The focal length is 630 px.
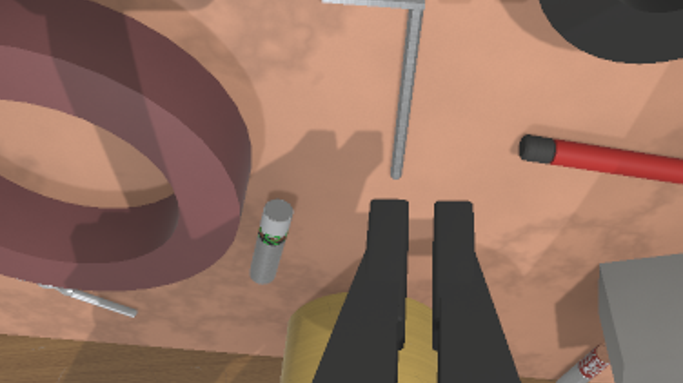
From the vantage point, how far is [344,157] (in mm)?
214

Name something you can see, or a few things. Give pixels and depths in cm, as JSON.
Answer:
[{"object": "battery", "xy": [271, 240], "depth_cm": 23.6}, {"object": "pen", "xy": [647, 166], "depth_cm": 19.7}, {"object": "cube", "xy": [669, 329], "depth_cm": 22.9}, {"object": "hex key", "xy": [409, 55], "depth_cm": 17.4}]

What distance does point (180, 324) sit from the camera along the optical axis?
0.31 metres

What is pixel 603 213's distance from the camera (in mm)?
229

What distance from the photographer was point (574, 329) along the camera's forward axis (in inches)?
11.80

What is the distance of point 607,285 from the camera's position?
0.812 ft

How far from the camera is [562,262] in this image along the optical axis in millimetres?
256

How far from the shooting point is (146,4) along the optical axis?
17.2 centimetres

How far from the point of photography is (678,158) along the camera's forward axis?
200mm
